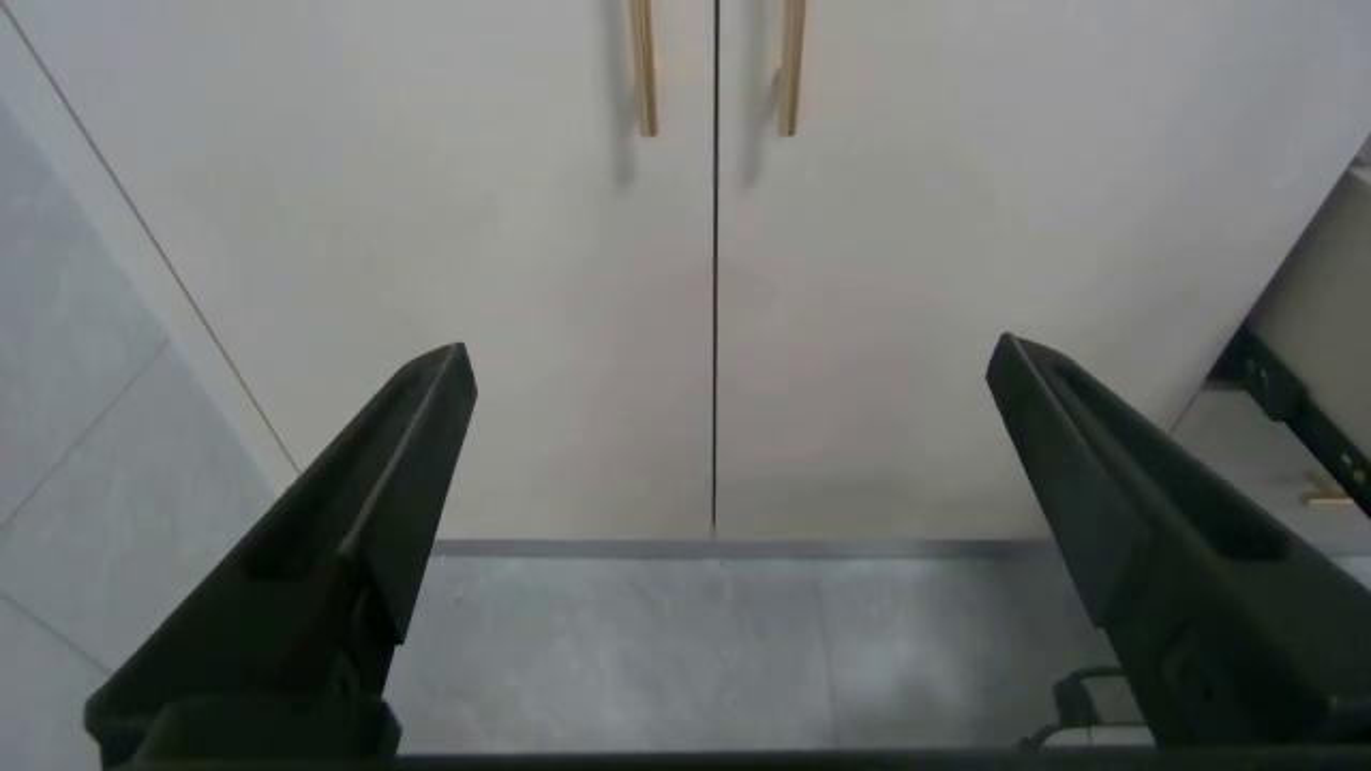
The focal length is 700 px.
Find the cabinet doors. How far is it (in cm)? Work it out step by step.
Pixel: (900, 300)
Opposite edges: (720, 269), (1275, 269)
Apparent size = 1275 − 720 = 555 px
Actual size ≈ 38.0 cm
Distance = focal length × actual size ÷ apparent size = 700 × 38.0 ÷ 555 = 47.9 cm
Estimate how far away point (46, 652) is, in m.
0.43
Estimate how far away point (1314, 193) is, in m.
0.43
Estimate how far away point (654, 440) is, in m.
0.57
